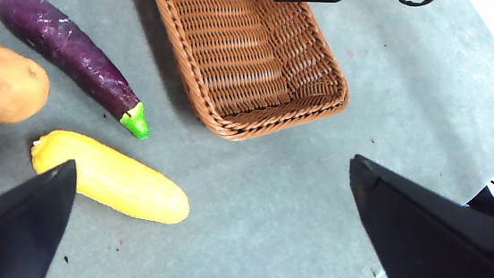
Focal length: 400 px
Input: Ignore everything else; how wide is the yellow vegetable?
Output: Roughly 4.1cm.
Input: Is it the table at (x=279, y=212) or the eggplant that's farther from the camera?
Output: The table is farther.
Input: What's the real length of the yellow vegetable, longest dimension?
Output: Looks like 13.6cm.
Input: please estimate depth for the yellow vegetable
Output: 30.9cm.
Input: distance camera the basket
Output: About 51.2cm.
